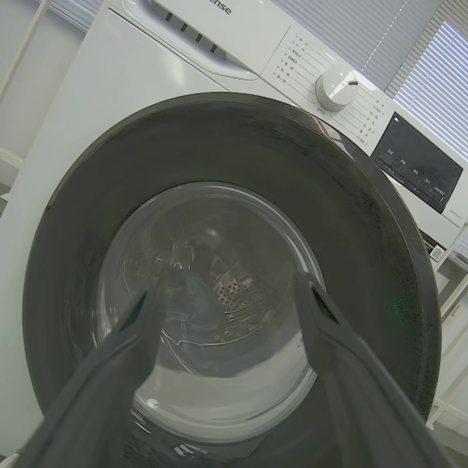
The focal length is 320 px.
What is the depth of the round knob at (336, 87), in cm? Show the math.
True span: about 6.6 cm
Opposite edges: (320, 104), (354, 70)
Apparent span = sqrt((354 - 320)^2 + (104 - 70)^2) = 48 px
Depth = focal length * true span / apparent span = 320 * 6.6 / 48 = 44.0 cm
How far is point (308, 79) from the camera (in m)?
0.420
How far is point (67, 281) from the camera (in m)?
0.403
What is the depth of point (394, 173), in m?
0.451
